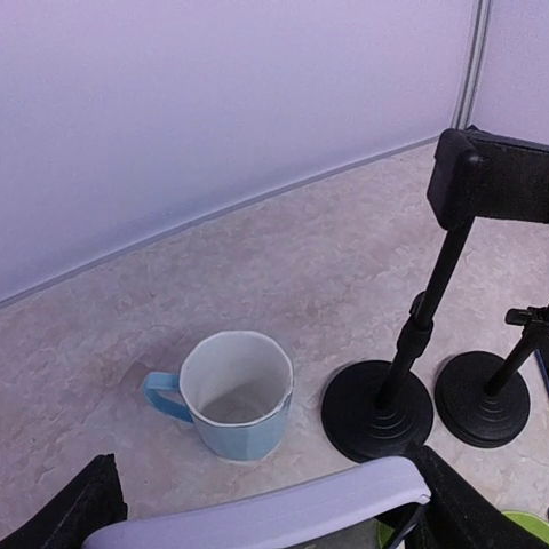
> The green plate at pixel (544, 532) to the right of fingertips? Answer yes or no.
yes
> Would a 11 centimeters advance along the gripper axis leave the fingertips short of the level of the green plate at pixel (544, 532)? Answer yes or no.
no
